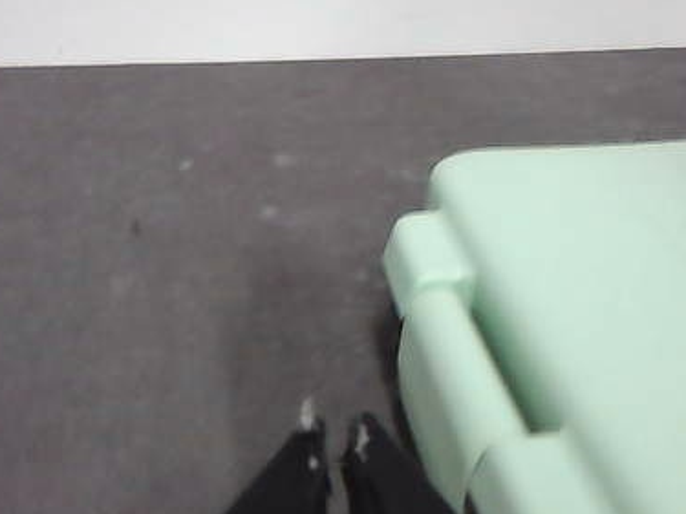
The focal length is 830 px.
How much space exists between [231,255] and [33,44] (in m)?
0.335

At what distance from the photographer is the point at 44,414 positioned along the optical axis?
0.337 meters

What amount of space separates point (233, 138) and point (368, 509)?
1.609ft

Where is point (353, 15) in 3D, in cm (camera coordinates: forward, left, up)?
(70.1, -0.9, 20.5)

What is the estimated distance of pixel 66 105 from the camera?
60.6 cm

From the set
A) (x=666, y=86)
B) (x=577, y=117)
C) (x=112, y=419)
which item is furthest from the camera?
(x=666, y=86)

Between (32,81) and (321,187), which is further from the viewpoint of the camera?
(32,81)

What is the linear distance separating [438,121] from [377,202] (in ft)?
0.442

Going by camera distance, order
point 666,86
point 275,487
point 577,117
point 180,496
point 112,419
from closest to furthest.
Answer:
point 275,487, point 180,496, point 112,419, point 577,117, point 666,86

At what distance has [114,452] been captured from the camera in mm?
321

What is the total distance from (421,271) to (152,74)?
0.438 m

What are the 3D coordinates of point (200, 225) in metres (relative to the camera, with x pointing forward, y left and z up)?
(0.466, 0.080, 0.018)

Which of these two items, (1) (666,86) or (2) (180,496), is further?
(1) (666,86)

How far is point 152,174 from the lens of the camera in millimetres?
516

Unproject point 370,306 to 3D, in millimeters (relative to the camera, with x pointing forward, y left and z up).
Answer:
(407, -13, -24)

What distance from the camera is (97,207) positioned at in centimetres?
48.0

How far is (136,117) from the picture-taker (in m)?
0.591

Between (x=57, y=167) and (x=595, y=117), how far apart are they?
38.4cm

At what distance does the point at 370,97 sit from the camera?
63.8 cm

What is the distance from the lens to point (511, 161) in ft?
1.140

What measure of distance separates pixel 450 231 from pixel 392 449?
0.211 m

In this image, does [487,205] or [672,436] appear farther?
[487,205]

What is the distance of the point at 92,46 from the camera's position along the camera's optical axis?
2.204 feet
